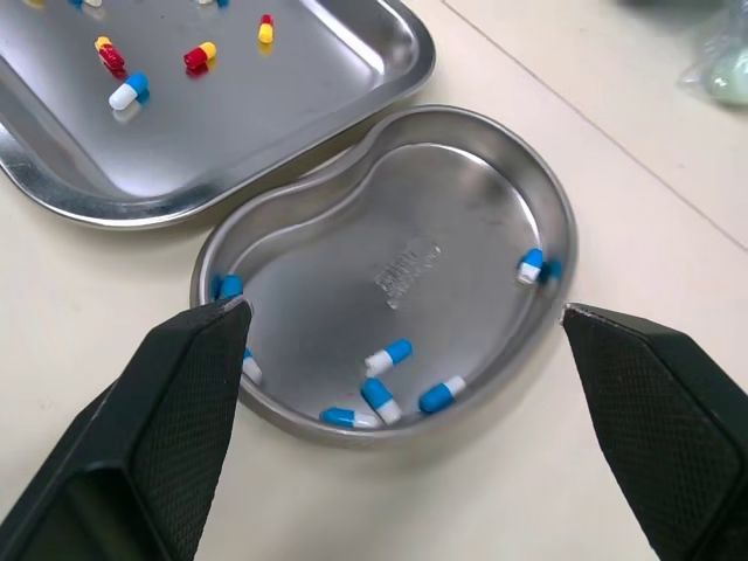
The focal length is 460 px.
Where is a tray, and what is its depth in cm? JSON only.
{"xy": [401, 242], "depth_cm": 21.3}
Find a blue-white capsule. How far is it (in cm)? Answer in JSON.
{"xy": [442, 394], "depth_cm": 17.2}
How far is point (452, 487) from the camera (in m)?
0.165
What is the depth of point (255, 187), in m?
0.192
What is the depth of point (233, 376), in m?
0.090
